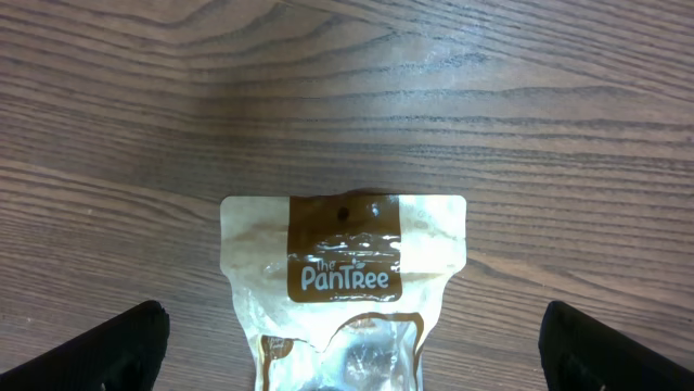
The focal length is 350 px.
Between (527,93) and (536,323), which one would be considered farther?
(527,93)

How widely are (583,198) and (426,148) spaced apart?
0.360 feet

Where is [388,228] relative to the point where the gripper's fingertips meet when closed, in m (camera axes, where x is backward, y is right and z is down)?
(-0.121, 0.026, -0.014)

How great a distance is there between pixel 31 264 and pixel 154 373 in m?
0.22

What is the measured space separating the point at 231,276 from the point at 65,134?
0.13 meters

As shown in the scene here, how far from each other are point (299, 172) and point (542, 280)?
7.23 inches

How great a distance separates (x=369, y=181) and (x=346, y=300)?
74 mm

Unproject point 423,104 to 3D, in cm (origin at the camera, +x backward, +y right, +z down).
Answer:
(-20.8, 4.5, -5.4)

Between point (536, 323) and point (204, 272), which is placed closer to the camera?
point (536, 323)

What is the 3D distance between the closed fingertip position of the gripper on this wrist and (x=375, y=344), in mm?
158

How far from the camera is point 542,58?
0.20 meters

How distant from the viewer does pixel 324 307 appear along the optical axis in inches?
8.52

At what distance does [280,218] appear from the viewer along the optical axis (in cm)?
22.2

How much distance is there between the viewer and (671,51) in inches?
7.87

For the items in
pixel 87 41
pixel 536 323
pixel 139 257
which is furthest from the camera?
pixel 139 257

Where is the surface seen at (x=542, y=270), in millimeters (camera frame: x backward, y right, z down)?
(-242, 135, 51)

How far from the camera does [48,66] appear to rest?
7.86 inches

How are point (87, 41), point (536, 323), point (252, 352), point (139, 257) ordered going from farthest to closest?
point (252, 352), point (139, 257), point (87, 41), point (536, 323)

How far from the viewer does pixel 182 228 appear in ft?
0.76

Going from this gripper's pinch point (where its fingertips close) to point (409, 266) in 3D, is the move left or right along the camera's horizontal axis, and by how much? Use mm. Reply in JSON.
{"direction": "right", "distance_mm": 39}

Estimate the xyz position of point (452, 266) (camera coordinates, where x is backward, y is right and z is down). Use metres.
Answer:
(-0.224, 0.067, 0.045)

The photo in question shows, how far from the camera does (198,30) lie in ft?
0.64

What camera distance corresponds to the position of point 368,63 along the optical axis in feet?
0.66

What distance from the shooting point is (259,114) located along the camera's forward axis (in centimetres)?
20.9

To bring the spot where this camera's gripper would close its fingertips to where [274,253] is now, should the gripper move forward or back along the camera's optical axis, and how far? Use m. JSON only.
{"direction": "forward", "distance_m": 0.119}

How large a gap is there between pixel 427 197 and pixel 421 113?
5.2cm

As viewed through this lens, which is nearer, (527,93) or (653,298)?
(527,93)
